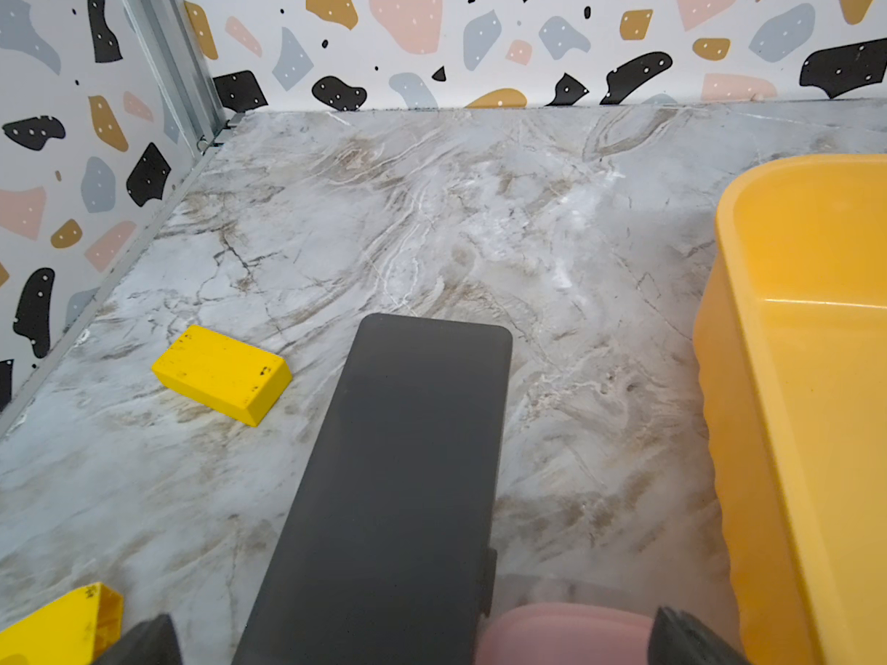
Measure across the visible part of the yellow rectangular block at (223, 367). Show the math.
Physical span: about 3.2 cm
Edges: (206, 405), (236, 340)
Span in pixels = sqrt((236 - 206)^2 + (405 - 340)^2) = 72 px
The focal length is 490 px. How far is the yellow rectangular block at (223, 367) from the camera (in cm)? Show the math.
Depth = focal length * physical span / span in pixels = 490 * 3.2 / 72 = 21.8 cm
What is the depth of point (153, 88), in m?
0.392
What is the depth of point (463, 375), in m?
0.196
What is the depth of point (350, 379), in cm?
20.0
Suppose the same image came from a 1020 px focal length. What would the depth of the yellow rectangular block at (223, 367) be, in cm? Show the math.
Depth = focal length * physical span / span in pixels = 1020 * 3.2 / 72 = 45.3 cm
